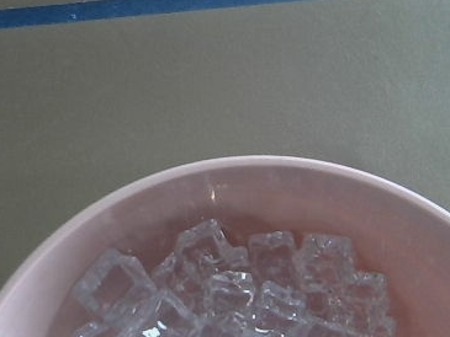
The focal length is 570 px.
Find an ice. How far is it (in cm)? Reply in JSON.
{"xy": [115, 285], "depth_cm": 23.5}
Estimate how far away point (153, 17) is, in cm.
29.5
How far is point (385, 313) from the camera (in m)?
0.236
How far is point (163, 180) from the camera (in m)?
0.185
